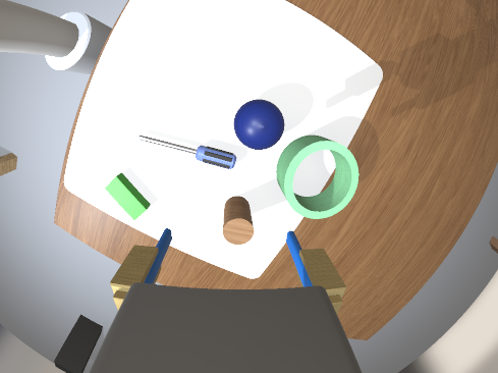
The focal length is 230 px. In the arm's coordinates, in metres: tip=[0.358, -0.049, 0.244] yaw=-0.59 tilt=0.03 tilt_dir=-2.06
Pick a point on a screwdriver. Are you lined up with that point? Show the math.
Screwdriver: at (200, 154)
Going straight down, the gripper lands at: (229, 174)
Error right in the image ≈ -0.034 m
Error up in the image ≈ 0.030 m
Image right, in the arm's axes = (cos(yaw), sin(yaw)) = (cos(-0.59), sin(-0.59)) = (0.831, -0.556)
Image up, in the arm's axes = (-sin(yaw), cos(yaw)) = (0.556, 0.831)
Move = error right × image right + error up × image up = -0.034 × (0.831, -0.556) + 0.030 × (0.556, 0.831) = (-0.012, 0.044) m
New position = tip + move = (0.358, -0.049) + (-0.012, 0.044) = (0.346, -0.005) m
Distance to move = √((-0.012)² + 0.044²) = 0.046 m
Lined up (within 0.02 m)? 0.046 ≥ 0.02, so no
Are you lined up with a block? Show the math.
Block: at (127, 196)
Going straight down, the gripper lands at: (229, 174)
Error right in the image ≈ -0.137 m
Error up in the image ≈ -0.027 m
Image right, in the arm's axes = (cos(yaw), sin(yaw)) = (cos(-0.59), sin(-0.59)) = (0.831, -0.556)
Image up, in the arm's axes = (-sin(yaw), cos(yaw)) = (0.556, 0.831)
Move = error right × image right + error up × image up = -0.137 × (0.831, -0.556) + (-0.027) × (0.556, 0.831) = (-0.129, 0.054) m
New position = tip + move = (0.358, -0.049) + (-0.129, 0.054) = (0.229, 0.005) m
Distance to move = √((-0.129)² + 0.054²) = 0.140 m
Lined up (within 0.02 m)? 0.140 ≥ 0.02, so no
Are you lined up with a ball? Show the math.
Ball: at (259, 124)
Going straight down, the gripper lands at: (229, 174)
Error right in the image ≈ 0.029 m
Error up in the image ≈ 0.069 m
Image right, in the arm's axes = (cos(yaw), sin(yaw)) = (cos(-0.59), sin(-0.59)) = (0.831, -0.556)
Image up, in the arm's axes = (-sin(yaw), cos(yaw)) = (0.556, 0.831)
Move = error right × image right + error up × image up = 0.029 × (0.831, -0.556) + 0.069 × (0.556, 0.831) = (0.062, 0.041) m
New position = tip + move = (0.358, -0.049) + (0.062, 0.041) = (0.420, -0.008) m
Distance to move = √(0.062² + 0.041²) = 0.074 m
Lined up (within 0.02 m)? 0.074 ≥ 0.02, so no
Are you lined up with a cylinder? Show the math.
Cylinder: at (237, 221)
Going straight down, the gripper lands at: (229, 174)
Error right in the image ≈ 0.010 m
Error up in the image ≈ -0.034 m
Image right, in the arm's axes = (cos(yaw), sin(yaw)) = (cos(-0.59), sin(-0.59)) = (0.831, -0.556)
Image up, in the arm's axes = (-sin(yaw), cos(yaw)) = (0.556, 0.831)
Move = error right × image right + error up × image up = 0.010 × (0.831, -0.556) + (-0.034) × (0.556, 0.831) = (-0.011, -0.034) m
New position = tip + move = (0.358, -0.049) + (-0.011, -0.034) = (0.347, -0.083) m
Distance to move = √((-0.011)² + (-0.034)²) = 0.036 m
Lined up (within 0.02 m)? 0.036 ≥ 0.02, so no
